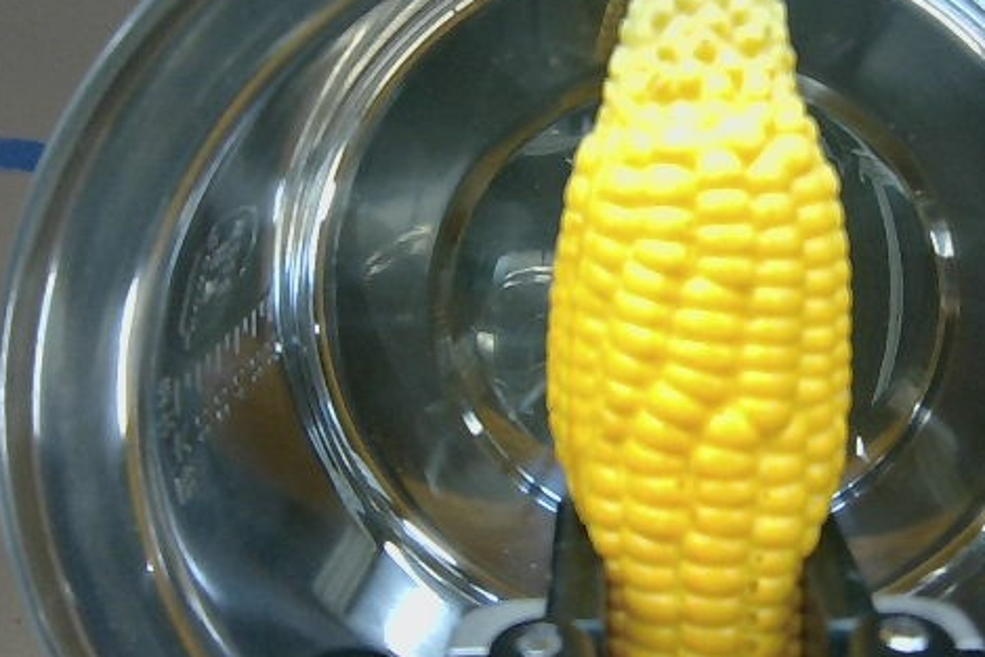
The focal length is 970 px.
### Compare the pot located at <242, 519> and the corn located at <700, 320>: which is nearer the fingertips?
The closer one is the corn.

